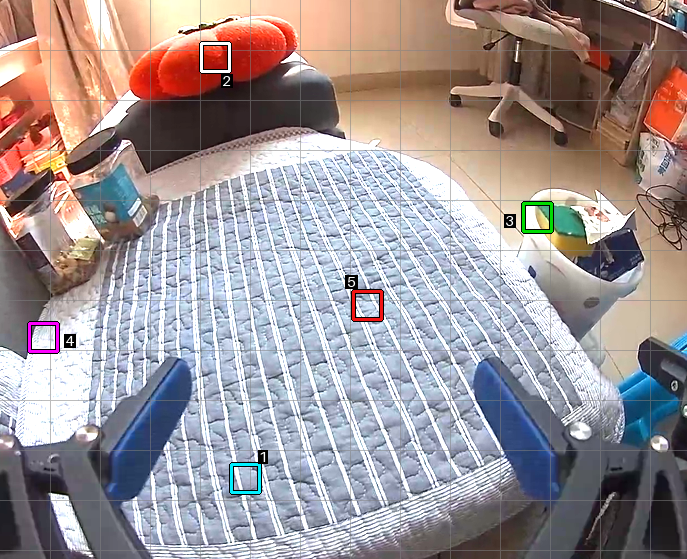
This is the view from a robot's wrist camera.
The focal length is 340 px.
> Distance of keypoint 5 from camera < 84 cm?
yes
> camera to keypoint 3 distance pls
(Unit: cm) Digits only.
37.9
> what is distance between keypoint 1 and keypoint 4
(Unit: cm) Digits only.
34.2
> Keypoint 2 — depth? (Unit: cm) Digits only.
45.8
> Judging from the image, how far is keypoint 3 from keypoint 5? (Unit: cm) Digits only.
25.1
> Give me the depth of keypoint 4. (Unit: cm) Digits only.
31.6
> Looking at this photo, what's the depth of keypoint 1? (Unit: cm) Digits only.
23.7
